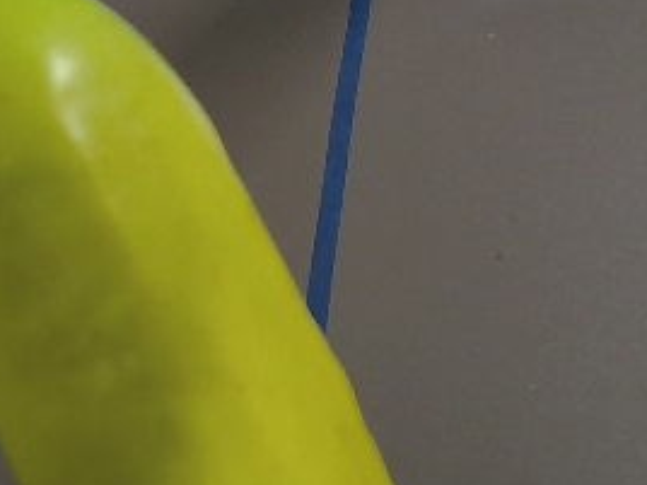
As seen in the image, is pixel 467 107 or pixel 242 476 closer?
pixel 242 476

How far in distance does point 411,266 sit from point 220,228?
356 mm

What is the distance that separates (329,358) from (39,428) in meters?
0.037

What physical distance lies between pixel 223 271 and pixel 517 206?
0.380 meters

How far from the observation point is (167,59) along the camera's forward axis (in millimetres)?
561

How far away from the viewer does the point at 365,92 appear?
53.6 cm

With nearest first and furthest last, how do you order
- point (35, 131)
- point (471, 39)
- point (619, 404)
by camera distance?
point (35, 131)
point (619, 404)
point (471, 39)

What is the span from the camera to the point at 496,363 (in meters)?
0.449

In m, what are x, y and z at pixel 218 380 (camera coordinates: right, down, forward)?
(-0.011, 0.015, 0.119)

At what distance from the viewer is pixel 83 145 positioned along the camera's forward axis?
0.116m

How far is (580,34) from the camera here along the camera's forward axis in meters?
0.545

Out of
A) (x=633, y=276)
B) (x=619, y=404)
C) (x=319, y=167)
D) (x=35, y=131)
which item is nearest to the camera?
(x=35, y=131)

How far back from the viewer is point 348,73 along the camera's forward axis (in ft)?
1.783

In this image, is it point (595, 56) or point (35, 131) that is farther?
point (595, 56)

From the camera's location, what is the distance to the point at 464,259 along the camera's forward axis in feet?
1.570

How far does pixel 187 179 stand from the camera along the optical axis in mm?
124

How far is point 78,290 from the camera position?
0.116m

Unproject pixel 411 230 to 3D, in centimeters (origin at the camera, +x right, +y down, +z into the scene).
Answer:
(3.8, -0.5, 48.9)

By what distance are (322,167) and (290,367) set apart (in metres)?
0.388

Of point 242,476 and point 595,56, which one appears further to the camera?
point 595,56

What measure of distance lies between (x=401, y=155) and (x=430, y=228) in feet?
0.138

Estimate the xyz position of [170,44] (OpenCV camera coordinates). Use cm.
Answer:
(-7.7, -9.8, 56.5)

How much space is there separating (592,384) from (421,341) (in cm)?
6.9
